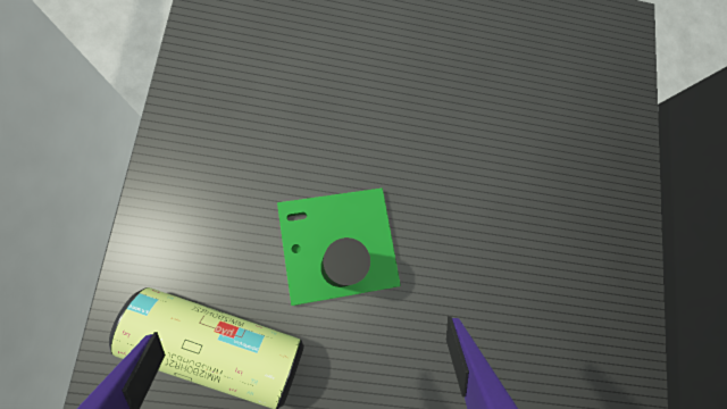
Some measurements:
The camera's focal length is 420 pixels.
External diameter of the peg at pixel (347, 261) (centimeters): 3.4
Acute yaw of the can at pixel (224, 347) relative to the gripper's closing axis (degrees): 22
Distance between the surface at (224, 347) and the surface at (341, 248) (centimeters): 11.0
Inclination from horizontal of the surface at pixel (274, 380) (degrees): 6
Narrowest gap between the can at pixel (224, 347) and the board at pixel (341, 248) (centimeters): 2.4
